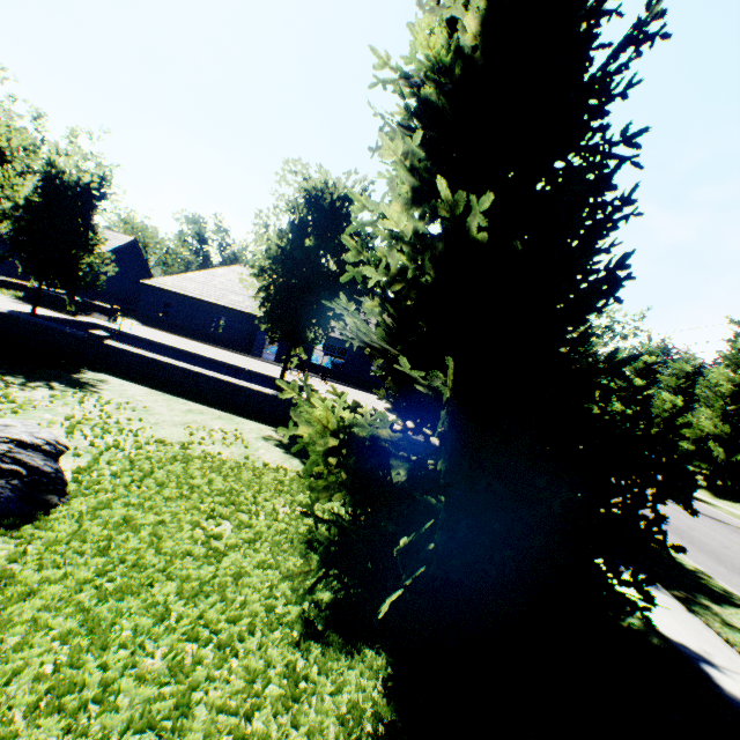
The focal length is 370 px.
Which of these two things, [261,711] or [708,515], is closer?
[261,711]

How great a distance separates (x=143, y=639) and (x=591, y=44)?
7387mm

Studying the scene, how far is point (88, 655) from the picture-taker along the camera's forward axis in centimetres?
253

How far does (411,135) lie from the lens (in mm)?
4895

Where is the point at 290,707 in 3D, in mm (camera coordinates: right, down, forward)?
(-541, 2302, 2527)

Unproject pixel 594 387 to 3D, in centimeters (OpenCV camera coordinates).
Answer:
(254, 20, 418)

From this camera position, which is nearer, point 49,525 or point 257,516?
point 49,525

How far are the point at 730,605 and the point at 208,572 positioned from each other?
28.2 feet

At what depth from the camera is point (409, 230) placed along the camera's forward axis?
4.83 m

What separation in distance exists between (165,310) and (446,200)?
3842 cm

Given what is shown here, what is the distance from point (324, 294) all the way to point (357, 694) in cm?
940

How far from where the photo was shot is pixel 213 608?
124 inches

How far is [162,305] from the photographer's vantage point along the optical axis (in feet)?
106

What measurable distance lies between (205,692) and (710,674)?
5452 millimetres

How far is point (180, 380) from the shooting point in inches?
424

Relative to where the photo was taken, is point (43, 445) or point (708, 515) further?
point (708, 515)

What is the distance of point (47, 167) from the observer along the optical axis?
1176 cm

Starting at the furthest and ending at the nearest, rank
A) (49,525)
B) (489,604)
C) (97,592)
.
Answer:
(489,604) → (49,525) → (97,592)

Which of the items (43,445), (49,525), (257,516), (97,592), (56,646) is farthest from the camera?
(257,516)

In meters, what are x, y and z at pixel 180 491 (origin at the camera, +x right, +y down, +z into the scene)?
(-2.52, 1.63, 4.94)

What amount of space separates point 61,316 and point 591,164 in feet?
84.9

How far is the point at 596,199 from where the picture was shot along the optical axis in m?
5.07

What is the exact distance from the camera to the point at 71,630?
2.60 meters
